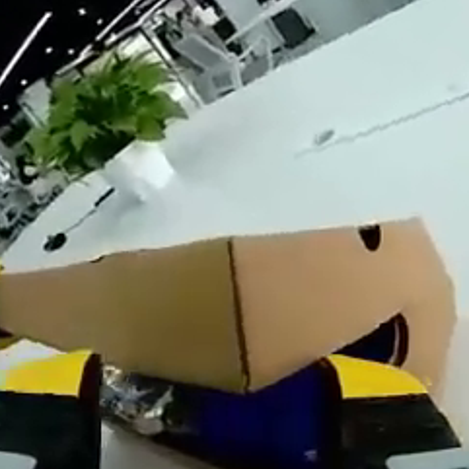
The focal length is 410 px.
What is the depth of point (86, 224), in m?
1.130
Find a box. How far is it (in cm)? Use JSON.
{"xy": [232, 314], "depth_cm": 10.3}
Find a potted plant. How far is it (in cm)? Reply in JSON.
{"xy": [111, 113], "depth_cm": 85.4}
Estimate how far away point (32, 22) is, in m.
4.858
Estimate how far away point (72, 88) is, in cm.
85.2
